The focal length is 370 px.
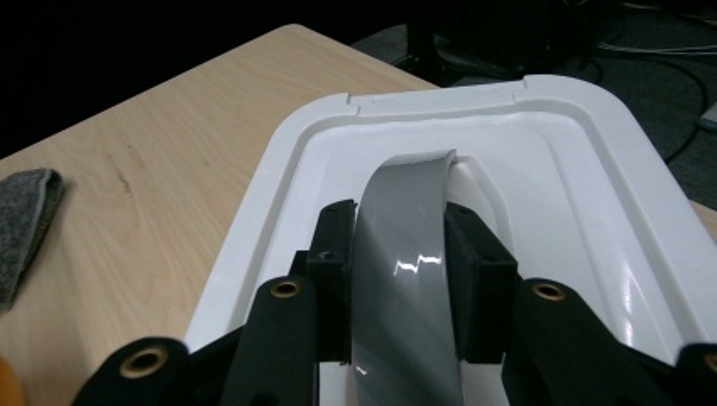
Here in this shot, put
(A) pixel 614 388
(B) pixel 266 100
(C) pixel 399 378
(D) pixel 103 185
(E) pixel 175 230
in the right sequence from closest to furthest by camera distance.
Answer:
(A) pixel 614 388, (C) pixel 399 378, (E) pixel 175 230, (D) pixel 103 185, (B) pixel 266 100

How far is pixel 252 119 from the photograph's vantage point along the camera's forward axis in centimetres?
44.3

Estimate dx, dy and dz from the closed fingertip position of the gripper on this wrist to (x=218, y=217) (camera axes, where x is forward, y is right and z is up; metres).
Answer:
(0.231, -0.139, -0.007)

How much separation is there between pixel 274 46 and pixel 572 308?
1.931 ft

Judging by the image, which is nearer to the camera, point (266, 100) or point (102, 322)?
point (102, 322)

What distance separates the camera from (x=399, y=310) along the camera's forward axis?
0.242ft

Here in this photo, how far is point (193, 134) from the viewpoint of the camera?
0.44 metres

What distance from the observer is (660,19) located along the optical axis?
1701 mm

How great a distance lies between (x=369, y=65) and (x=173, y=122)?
0.26 m

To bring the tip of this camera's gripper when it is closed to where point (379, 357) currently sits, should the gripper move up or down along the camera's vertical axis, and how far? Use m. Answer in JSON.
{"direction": "down", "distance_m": 0.024}

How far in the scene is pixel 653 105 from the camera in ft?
4.45

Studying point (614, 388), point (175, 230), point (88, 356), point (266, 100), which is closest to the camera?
point (614, 388)

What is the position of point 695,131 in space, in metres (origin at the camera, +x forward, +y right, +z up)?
(1.241, 1.147, 0.244)

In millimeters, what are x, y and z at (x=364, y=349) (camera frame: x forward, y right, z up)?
(74, 1, -29)

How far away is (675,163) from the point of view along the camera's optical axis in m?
1.18

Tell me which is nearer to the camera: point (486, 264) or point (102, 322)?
point (486, 264)

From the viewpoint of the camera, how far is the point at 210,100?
1.592 ft

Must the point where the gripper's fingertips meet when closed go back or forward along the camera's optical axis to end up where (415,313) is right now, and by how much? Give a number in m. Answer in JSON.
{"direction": "back", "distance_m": 0.040}

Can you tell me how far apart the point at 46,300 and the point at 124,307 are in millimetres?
78

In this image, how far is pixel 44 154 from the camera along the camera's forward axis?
1.502 ft

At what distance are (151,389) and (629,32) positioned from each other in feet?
7.23

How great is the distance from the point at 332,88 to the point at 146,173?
0.775 feet

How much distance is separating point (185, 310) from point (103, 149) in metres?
0.28

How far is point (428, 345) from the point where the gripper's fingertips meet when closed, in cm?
4.7

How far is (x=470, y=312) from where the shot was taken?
2.69 inches

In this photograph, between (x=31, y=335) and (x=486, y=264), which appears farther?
(x=31, y=335)

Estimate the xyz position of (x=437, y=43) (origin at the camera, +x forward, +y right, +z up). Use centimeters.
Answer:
(168.1, 36.1, 73.3)
